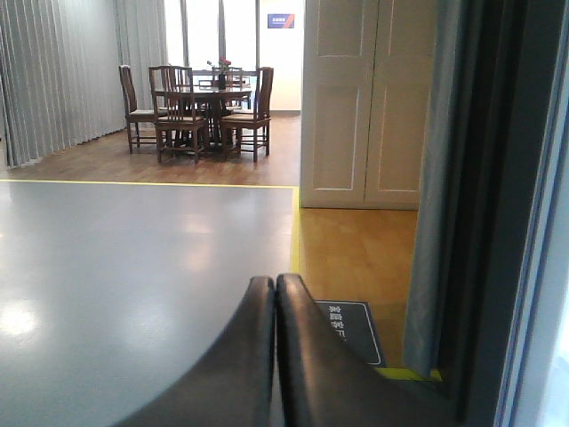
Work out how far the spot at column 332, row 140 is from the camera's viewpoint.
About 330 cm from the camera.
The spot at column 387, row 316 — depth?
That's 192 cm.
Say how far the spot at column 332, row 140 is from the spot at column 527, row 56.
Around 285 cm, point to point.
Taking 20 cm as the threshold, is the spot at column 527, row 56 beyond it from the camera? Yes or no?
yes
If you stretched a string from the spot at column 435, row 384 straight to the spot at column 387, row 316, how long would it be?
Best guess: 44 cm.
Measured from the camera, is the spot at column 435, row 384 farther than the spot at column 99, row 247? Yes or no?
no
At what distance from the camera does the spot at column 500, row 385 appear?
The spot at column 500, row 385 sits about 55 cm away.
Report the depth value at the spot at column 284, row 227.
Around 298 cm.
